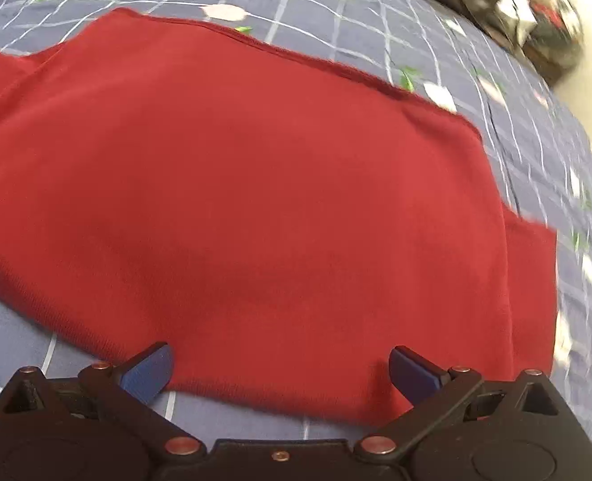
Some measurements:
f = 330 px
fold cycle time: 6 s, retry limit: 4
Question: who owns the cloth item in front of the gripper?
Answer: Can't tell who owns it from the photo.

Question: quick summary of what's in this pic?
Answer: A folded red cloth item lies on a blue-grey sheet with white lines and a leafy print, with black gripper fingers at the bottom edge.

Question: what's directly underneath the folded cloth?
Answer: It's lying on a blue-grey sheet patterned with white lines.

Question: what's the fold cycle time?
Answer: 6 s

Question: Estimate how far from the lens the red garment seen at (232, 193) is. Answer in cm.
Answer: It's 18.2 cm away.

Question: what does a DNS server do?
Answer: It translates domain names into IP addresses.

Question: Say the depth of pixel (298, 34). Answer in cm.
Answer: The camera is 31.7 cm from pixel (298, 34).

